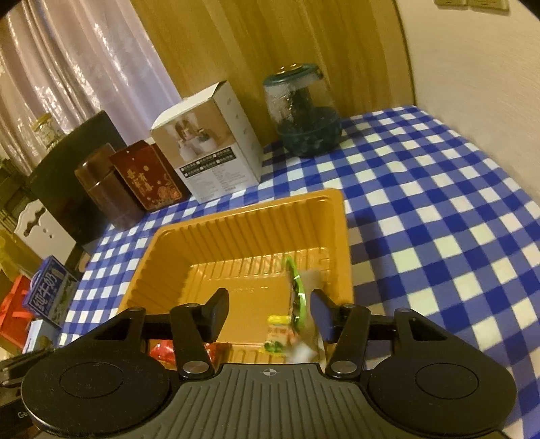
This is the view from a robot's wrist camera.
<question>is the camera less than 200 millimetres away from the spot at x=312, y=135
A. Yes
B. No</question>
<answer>B</answer>
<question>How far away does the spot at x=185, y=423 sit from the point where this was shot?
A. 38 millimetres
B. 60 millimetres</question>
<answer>A</answer>
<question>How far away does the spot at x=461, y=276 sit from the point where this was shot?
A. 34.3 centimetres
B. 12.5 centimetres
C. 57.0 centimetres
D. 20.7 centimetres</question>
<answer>D</answer>
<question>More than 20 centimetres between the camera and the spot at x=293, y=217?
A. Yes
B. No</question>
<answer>A</answer>
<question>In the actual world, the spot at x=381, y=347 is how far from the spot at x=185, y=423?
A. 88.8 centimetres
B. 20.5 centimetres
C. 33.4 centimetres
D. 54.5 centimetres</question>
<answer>B</answer>
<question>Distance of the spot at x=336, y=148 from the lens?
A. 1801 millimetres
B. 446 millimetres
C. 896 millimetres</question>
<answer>B</answer>
